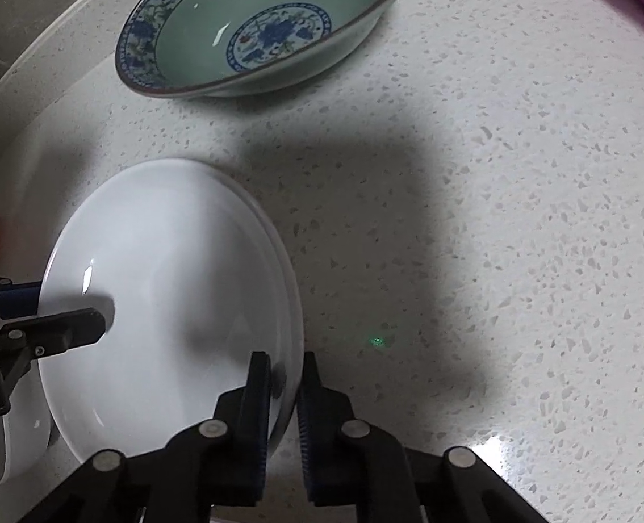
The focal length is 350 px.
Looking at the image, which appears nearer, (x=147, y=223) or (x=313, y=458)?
(x=313, y=458)

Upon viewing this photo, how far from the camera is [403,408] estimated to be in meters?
0.132

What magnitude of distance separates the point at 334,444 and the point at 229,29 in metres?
0.240

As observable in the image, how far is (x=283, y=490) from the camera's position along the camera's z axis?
0.444ft

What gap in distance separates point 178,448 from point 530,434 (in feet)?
0.448

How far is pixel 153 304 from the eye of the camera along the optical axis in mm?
154

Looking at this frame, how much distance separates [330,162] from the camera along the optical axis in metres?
0.160

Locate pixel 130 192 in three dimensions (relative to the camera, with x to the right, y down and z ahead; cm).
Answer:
(-8.7, -3.3, 14.0)

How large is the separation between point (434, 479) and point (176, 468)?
55mm

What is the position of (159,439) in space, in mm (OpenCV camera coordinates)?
(-75, 86, 137)

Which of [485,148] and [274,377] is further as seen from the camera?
[485,148]

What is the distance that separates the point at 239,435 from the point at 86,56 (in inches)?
12.13

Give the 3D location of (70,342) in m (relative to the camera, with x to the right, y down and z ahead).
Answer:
(-0.115, 0.037, 0.126)

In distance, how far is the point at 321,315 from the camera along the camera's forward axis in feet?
0.488

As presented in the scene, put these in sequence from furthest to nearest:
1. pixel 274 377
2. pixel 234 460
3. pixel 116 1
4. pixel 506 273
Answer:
pixel 116 1
pixel 506 273
pixel 274 377
pixel 234 460

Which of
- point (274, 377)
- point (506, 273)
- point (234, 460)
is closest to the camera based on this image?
point (234, 460)

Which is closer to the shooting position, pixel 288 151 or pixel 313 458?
pixel 313 458

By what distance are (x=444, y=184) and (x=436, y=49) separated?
0.084m

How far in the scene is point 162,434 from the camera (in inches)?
5.39

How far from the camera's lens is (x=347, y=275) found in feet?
0.490

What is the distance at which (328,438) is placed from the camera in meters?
0.074

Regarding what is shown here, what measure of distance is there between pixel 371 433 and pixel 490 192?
0.373 feet

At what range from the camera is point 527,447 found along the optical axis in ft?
0.376
